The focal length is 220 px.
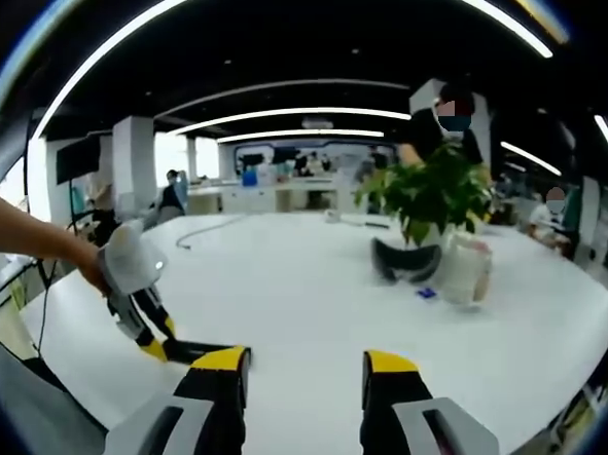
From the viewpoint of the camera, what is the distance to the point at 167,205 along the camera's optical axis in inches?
96.24

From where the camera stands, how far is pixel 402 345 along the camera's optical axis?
278mm

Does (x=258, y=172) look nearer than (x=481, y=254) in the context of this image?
No

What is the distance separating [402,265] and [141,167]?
435.4 cm

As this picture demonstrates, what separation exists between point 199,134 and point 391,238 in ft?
17.84

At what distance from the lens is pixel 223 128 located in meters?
4.79

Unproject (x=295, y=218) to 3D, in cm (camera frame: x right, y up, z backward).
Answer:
(-4.1, 4.6, -109.3)

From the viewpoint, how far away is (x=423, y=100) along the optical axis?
7.757ft

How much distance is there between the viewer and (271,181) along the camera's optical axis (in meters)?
3.25

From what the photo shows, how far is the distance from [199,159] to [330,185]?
11.972 feet

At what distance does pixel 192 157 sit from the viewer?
4.64m

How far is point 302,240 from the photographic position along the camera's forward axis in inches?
29.89

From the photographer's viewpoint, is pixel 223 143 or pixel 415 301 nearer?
pixel 415 301

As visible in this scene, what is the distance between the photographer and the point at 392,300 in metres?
0.40

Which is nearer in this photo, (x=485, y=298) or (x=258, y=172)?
(x=485, y=298)

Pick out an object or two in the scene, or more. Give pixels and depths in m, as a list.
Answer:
- table (313,291): 0.448 m
- white container (468,271): 0.328 m
- potted green plant (432,200): 0.431 m

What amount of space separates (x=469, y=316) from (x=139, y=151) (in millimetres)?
4609

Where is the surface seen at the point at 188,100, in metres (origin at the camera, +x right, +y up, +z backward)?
(-2.130, 2.453, -3.163)
